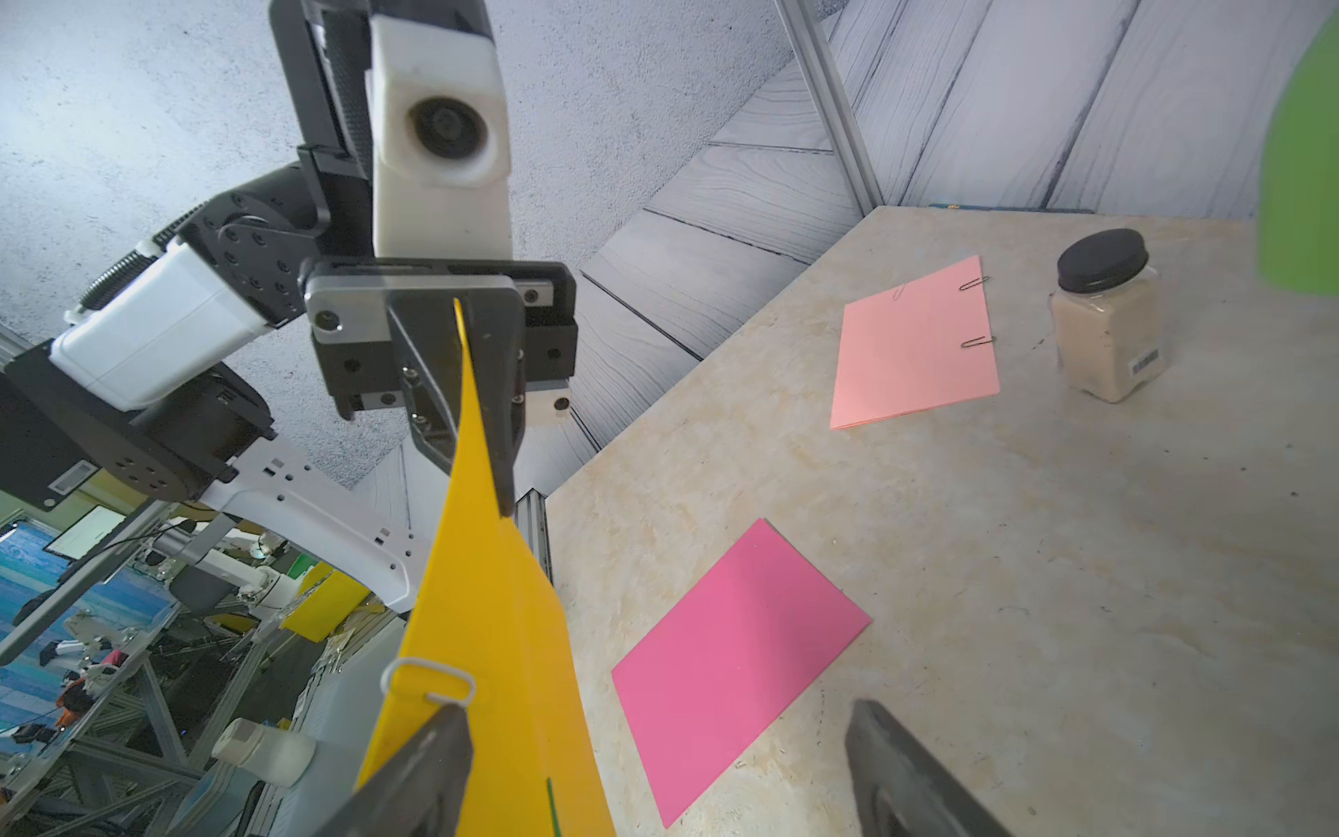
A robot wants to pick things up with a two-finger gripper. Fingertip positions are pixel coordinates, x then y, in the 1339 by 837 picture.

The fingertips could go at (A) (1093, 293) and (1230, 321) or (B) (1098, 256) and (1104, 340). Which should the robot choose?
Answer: B

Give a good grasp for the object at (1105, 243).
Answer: [[1049, 284], [1172, 301]]

